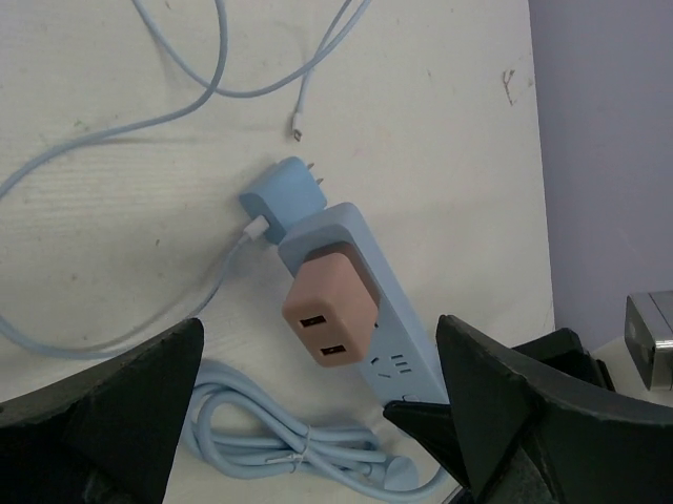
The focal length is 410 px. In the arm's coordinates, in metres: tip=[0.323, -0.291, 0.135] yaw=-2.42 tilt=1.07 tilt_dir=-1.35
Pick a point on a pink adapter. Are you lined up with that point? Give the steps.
Pink adapter: pixel (328, 310)
Spot straight below the gripper: (187, 301)
Gap right in the image ~ 0.013 m
Gap up in the image ~ 0.003 m
Image right, in the arm's axes = (cos(yaw), sin(yaw)) = (cos(-2.42), sin(-2.42)) = (-0.751, -0.661)
Image up, in the arm's axes = (-sin(yaw), cos(yaw)) = (0.661, -0.751)
Move = gap right * image right + gap up * image up = 0.013 * (-0.751, -0.661) + 0.003 * (0.661, -0.751) = (-0.008, -0.011) m
Goal = tip + move = (0.323, -0.291) + (-0.008, -0.011) = (0.315, -0.302) m
Length of the move = sqrt((-0.008)**2 + (-0.011)**2) = 0.014 m
Lined up (within 0.02 m)? 0.014 < 0.02, so yes
